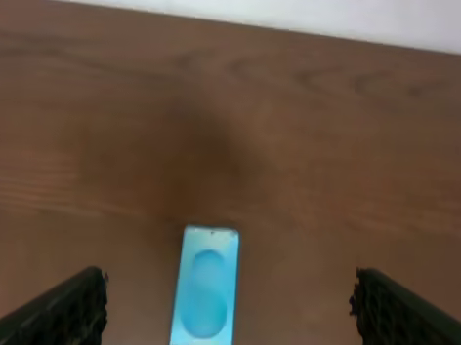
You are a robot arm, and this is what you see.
- Would the phone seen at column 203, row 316 remain out ahead of the end effector after it moves 8.1 cm forward? Yes or no?
- Yes
- which way to nudge the arm for the phone, left or right
- Left
- Homework: in the wrist camera image, how far above or below the gripper axis is the phone?
- 22.2 cm down
